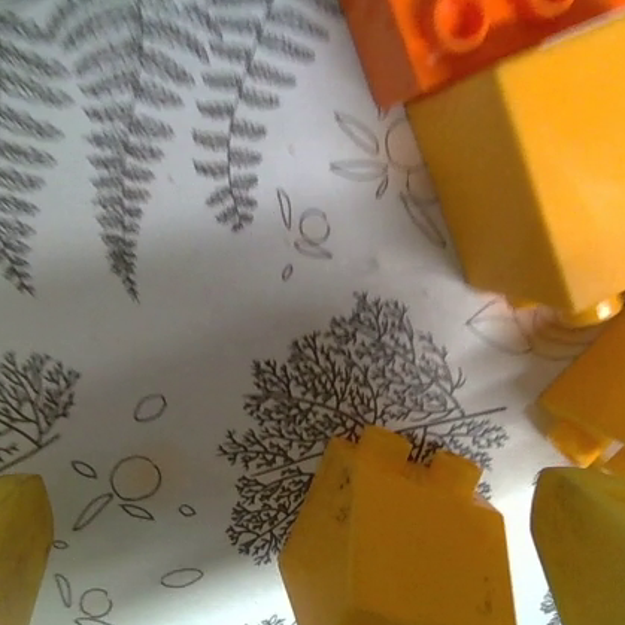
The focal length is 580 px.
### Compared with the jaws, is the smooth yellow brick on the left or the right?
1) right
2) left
1

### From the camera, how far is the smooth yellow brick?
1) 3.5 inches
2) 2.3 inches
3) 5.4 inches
1

